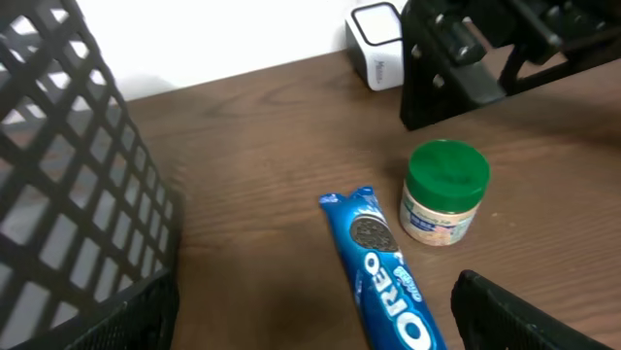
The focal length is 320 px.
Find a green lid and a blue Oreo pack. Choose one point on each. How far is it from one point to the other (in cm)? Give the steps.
Green lid: pixel (447, 179), depth ≈ 25.5 cm
Blue Oreo pack: pixel (395, 315), depth ≈ 24.4 cm
Offset in the image plane ≈ 11.5 cm
Depth offset = 25.5 - 24.4 = 1.1 cm
Straight-line distance = sqrt(offset in the image plane^2 + depth offset^2) = sqrt(11.5^2 + 1.1^2) = 11.6 cm
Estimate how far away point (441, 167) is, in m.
0.263
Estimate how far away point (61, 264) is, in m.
0.149
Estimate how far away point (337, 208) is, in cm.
31.7
